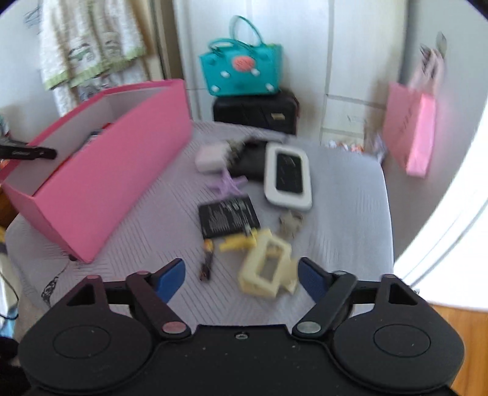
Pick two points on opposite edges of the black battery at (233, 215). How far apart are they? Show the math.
True size ≈ 6.5 cm
Opposite edges: (199, 222), (255, 212)
Size in pixels = √((255 − 199)² + (222 − 212)²) = 57 px
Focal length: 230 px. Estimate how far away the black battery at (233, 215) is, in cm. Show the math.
Depth = focal length × true size / size in pixels = 230 × 6.5 / 57 = 26.2 cm
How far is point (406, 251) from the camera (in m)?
0.66
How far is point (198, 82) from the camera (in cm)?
103.9
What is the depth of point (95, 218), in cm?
21.8
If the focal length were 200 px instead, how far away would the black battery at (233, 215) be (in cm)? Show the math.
Depth = focal length × true size / size in pixels = 200 × 6.5 / 57 = 22.8 cm
